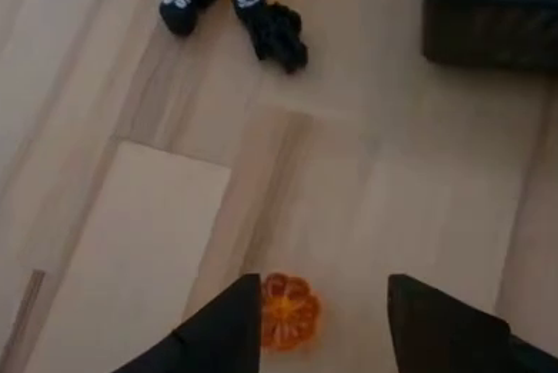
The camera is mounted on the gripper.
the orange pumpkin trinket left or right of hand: Left
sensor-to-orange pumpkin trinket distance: 5.6 in
